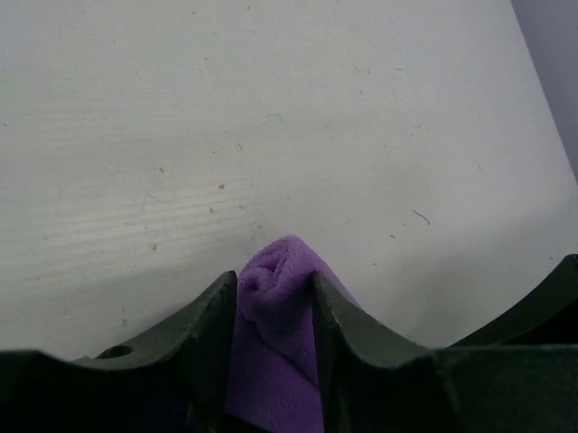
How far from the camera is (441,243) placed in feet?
0.996

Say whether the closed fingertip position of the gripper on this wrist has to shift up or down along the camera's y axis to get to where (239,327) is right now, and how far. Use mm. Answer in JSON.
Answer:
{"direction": "down", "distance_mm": 26}

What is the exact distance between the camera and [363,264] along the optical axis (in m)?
0.245

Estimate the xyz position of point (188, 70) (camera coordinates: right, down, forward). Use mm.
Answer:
(-61, -86, 201)

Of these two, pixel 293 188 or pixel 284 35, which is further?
pixel 284 35

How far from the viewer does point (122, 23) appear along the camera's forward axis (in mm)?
185

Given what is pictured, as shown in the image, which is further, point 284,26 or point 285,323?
point 284,26

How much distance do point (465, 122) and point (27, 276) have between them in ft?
1.325

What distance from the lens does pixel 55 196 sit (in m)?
0.150

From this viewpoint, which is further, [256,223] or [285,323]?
[256,223]

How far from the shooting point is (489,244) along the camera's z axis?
0.350 meters

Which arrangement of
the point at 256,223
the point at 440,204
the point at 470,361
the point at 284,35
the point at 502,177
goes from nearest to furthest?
the point at 470,361 < the point at 256,223 < the point at 284,35 < the point at 440,204 < the point at 502,177

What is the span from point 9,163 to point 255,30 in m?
0.169

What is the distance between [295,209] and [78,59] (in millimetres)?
138

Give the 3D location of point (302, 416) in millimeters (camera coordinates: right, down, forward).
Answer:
(4, 99, 175)

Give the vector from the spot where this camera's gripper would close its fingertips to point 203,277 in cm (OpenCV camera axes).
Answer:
(-3.8, 0.5, 3.0)

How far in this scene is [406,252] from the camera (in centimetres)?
27.5

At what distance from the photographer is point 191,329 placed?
8.6 cm

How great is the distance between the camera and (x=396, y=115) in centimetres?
31.1

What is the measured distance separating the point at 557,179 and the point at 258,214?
1.652 feet

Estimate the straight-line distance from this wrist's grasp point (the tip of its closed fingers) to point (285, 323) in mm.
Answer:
24

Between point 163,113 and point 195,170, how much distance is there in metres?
0.035

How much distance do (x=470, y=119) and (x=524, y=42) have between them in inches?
12.19

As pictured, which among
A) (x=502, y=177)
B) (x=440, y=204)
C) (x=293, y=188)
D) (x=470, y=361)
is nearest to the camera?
(x=470, y=361)

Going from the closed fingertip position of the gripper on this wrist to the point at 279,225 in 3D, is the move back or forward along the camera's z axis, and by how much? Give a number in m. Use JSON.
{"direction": "forward", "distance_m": 0.064}

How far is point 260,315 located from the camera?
0.505ft

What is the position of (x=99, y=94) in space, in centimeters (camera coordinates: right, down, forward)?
(-9.5, -6.1, 17.0)
